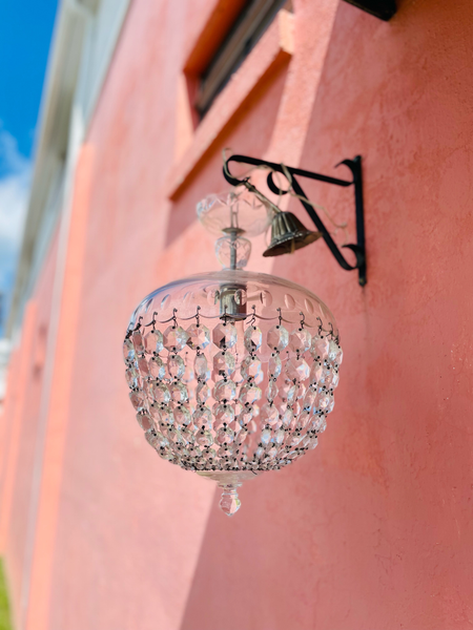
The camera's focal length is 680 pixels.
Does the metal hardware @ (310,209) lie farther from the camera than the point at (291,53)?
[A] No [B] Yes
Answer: [A]
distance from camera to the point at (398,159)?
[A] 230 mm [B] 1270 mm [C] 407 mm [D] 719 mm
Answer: [D]
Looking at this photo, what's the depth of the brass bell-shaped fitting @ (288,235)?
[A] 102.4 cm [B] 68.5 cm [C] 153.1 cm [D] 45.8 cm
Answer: [B]
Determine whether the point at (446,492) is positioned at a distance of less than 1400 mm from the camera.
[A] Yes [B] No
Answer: [A]
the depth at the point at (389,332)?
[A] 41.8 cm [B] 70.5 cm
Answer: [B]
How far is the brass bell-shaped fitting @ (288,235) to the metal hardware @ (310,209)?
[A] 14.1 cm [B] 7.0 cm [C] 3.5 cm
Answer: [B]
